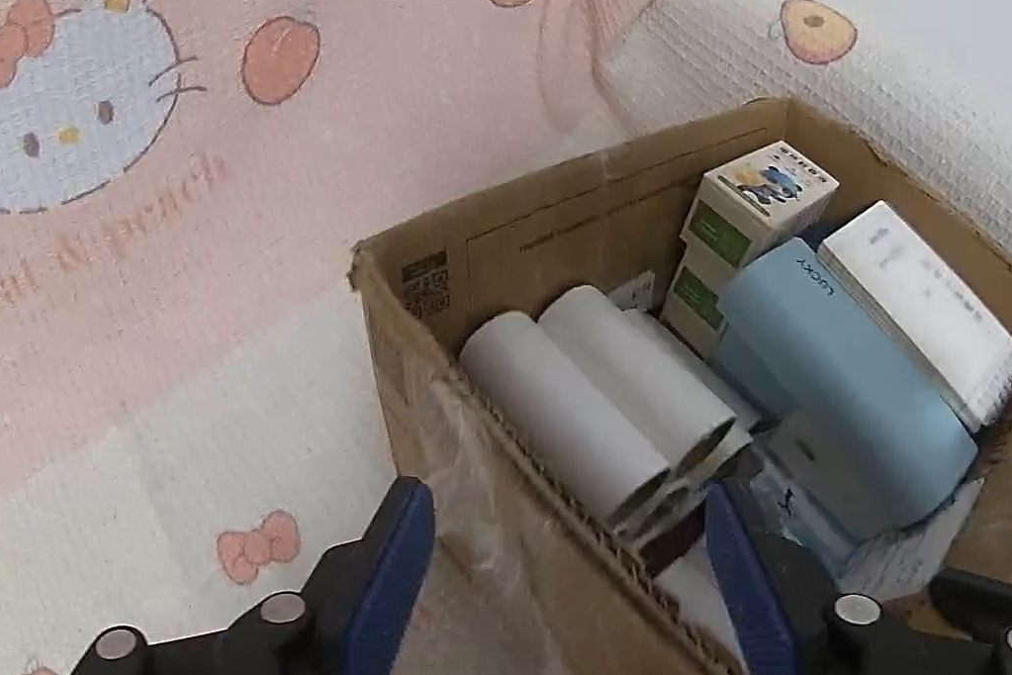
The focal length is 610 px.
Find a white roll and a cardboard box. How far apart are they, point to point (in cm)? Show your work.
White roll: at (550, 402), depth ≈ 25.6 cm
Cardboard box: at (490, 245), depth ≈ 25.0 cm
Offset in the image plane ≈ 7.0 cm
Depth offset = 25.6 − 25.0 = 0.6 cm
Total distance = √(offset in the image plane² + depth offset²) = √(7.0² + 0.6²) = 7.0 cm
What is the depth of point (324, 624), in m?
0.070
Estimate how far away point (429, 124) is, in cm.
47.1
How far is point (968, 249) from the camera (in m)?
0.306
